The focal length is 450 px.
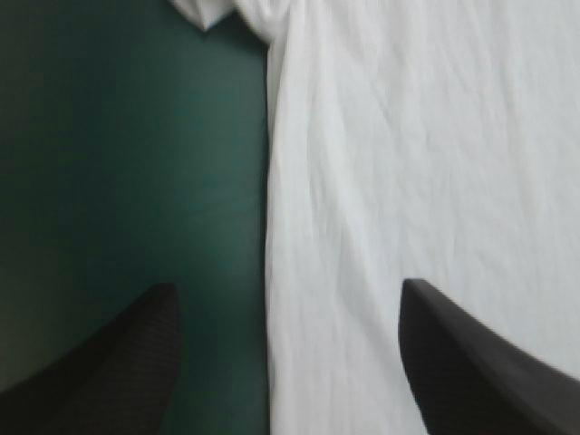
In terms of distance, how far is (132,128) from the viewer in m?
0.22

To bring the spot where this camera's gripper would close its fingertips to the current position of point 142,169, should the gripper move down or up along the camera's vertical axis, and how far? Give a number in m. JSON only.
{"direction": "up", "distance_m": 0.044}

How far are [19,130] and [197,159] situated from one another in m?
0.08

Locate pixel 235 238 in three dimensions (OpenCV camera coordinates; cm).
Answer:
(-2.5, 2.1, 21.8)

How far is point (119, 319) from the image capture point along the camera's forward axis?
0.314 feet

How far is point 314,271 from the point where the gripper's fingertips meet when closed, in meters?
0.11

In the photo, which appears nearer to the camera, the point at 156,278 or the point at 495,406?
the point at 495,406

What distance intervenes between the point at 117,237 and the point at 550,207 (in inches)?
9.17

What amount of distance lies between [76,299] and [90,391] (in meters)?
0.14

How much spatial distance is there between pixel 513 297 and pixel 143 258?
0.19 m

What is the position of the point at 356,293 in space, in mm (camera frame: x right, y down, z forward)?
(36, 50, 227)

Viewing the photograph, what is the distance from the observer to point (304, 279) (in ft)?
0.73

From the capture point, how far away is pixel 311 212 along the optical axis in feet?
0.75

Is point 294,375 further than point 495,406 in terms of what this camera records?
Yes

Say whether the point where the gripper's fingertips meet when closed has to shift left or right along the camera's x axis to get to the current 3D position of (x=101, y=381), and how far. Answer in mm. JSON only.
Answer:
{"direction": "left", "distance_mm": 32}

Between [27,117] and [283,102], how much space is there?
0.398 feet

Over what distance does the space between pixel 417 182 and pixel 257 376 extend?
0.422 feet

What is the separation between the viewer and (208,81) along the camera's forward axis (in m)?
0.23

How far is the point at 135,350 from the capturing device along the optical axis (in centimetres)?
8.9

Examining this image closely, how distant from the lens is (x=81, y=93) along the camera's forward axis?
0.22 meters

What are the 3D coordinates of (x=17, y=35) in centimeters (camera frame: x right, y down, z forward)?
(-12.8, -7.6, 21.5)

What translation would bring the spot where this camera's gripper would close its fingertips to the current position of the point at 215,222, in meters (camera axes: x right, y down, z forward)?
(-0.036, -0.018, 0.098)

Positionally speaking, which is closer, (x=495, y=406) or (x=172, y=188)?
(x=495, y=406)

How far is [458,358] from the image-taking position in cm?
8.4

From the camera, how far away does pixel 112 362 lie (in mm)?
80
